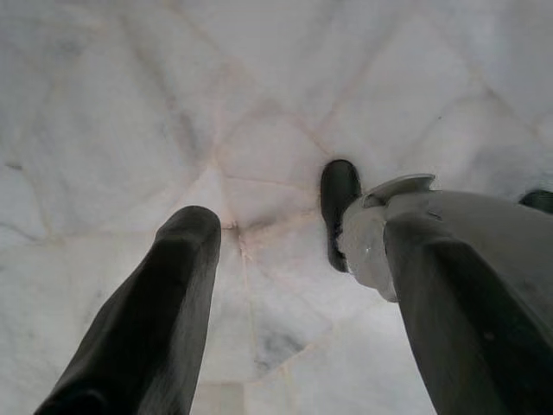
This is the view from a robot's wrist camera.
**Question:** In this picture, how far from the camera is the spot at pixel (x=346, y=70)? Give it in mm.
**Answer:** Looks like 565 mm.

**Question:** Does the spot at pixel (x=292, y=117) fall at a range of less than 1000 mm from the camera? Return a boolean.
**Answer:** true

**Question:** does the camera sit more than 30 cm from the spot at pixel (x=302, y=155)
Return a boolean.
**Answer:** true

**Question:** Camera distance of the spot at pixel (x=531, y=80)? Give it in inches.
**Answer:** The depth is 21.6 in.

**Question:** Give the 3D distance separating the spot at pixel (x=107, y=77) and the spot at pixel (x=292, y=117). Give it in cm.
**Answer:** Approximately 31.9 cm.

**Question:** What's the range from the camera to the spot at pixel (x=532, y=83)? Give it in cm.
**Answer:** Looks like 54.9 cm.

